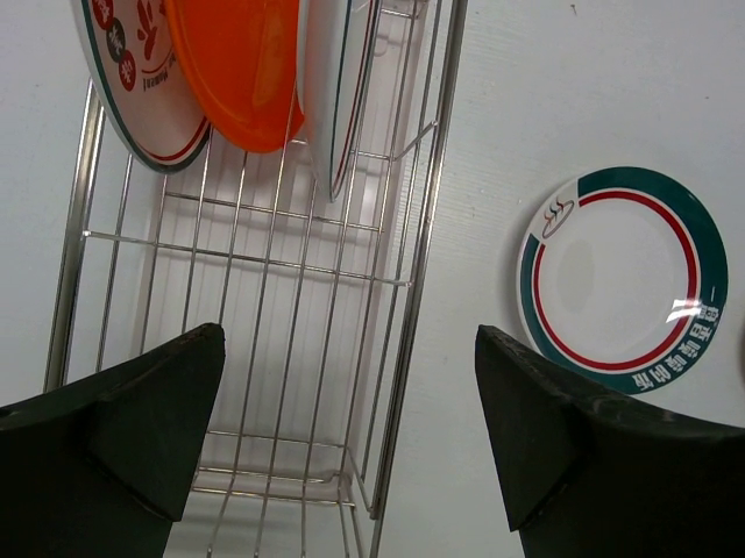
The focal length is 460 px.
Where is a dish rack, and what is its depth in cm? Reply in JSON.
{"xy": [234, 241], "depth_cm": 35.8}
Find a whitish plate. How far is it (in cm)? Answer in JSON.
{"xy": [622, 266], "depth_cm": 40.9}
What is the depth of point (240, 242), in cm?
35.9
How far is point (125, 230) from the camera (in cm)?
34.9
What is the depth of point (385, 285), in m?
0.383
